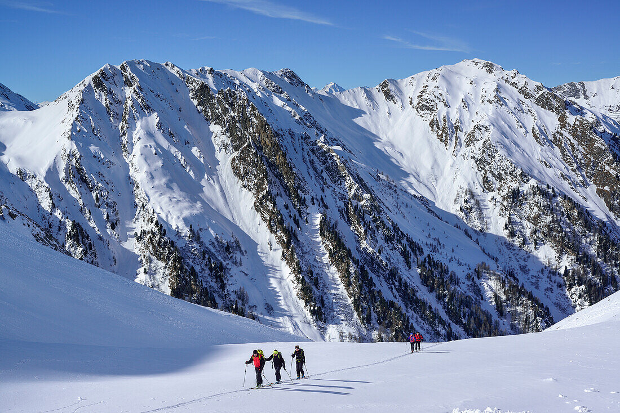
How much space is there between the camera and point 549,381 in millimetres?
20969

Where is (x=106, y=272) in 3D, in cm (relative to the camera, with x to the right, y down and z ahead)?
(-2831, 923, 5859)

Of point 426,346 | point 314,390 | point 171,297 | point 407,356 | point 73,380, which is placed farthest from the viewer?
point 171,297

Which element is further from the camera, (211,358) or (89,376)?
(211,358)

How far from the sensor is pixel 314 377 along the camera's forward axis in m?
25.3

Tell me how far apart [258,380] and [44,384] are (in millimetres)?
13841

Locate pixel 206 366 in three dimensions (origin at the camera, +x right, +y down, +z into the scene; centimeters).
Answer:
(-850, 1313, 3456)

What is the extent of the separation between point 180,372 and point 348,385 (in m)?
15.7

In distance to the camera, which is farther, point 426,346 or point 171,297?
point 171,297

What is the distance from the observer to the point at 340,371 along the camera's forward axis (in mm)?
26875

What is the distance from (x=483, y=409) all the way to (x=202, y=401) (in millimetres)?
12812

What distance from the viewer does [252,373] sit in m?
28.0

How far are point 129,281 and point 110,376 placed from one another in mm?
32480

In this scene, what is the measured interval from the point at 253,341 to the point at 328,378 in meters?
31.2

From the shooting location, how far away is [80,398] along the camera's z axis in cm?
2255

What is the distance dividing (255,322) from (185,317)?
16225mm

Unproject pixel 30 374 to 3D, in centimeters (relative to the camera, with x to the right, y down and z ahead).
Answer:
(-1820, 1094, 2734)

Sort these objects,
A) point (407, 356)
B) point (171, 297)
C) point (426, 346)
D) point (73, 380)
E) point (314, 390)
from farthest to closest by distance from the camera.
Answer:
point (171, 297)
point (426, 346)
point (407, 356)
point (73, 380)
point (314, 390)

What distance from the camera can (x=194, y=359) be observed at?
37250mm

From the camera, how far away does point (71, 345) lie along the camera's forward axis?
1400 inches

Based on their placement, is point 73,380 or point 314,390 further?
point 73,380

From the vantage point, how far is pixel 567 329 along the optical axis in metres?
41.3

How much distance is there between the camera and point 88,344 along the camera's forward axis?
37.8 meters
